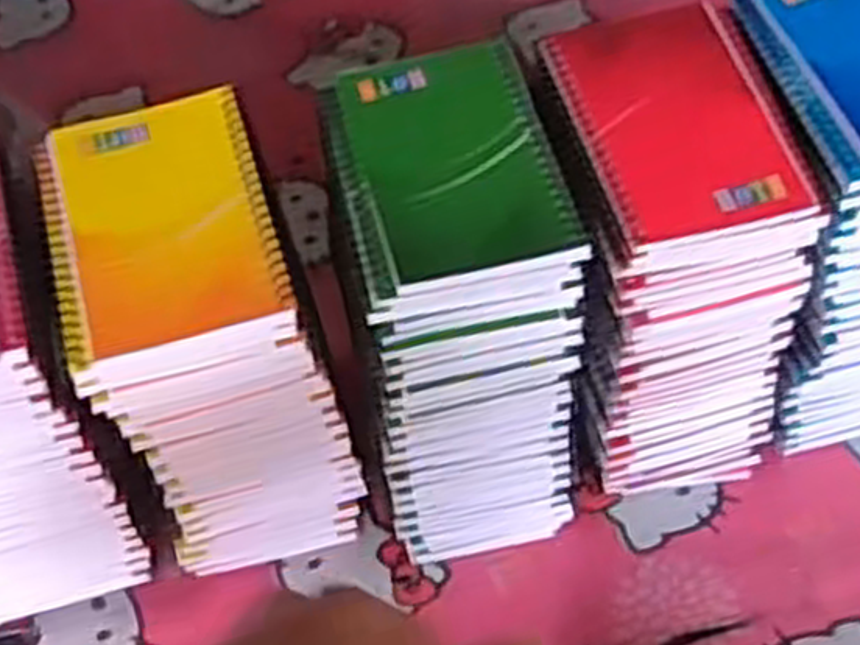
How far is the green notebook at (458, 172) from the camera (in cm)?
52.8
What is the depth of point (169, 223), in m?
0.51
